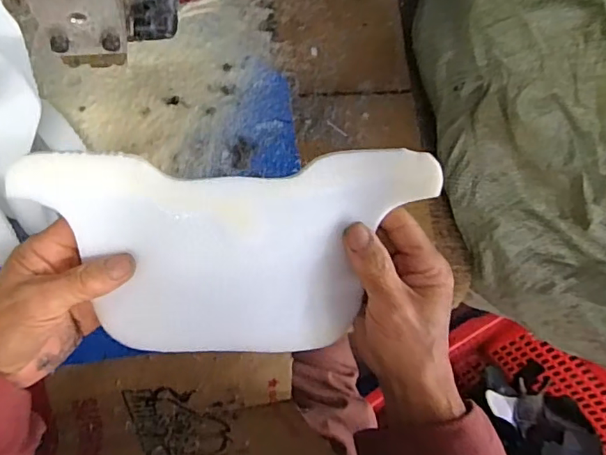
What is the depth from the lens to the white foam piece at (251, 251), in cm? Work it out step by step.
Edges: (5, 194), (442, 192)
Actual size across the line of sight ~ 28.7 cm
Apparent size = sqrt((442 - 5)**2 + (194 - 192)**2) = 437 px
Focal length ~ 520 px
Depth = focal length * actual size / apparent size = 520 * 28.7 / 437 = 34.2 cm
